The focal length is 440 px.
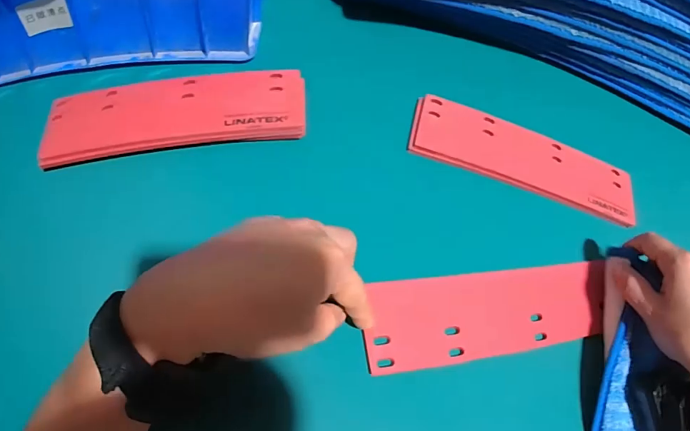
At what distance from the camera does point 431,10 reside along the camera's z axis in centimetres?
39.0

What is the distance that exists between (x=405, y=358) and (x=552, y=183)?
0.20 meters

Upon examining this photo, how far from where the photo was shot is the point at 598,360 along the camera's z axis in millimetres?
288

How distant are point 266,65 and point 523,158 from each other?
0.24 metres

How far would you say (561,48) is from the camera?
40.5cm

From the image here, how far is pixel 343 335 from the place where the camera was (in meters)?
0.28

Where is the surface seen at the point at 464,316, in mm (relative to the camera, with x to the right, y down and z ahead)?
(84, 71, 295)

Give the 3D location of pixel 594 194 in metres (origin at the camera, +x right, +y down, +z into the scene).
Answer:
(0.224, -0.025, 0.353)

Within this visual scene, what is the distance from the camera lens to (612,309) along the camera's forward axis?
28.8 centimetres

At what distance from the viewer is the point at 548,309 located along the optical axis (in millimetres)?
306

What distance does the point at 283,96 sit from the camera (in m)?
0.34

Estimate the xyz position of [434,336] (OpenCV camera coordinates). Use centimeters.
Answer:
(6.0, 8.2, 28.5)

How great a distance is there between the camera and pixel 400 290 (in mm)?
302

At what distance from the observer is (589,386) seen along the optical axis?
0.28 m

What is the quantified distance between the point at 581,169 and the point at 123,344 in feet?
1.26
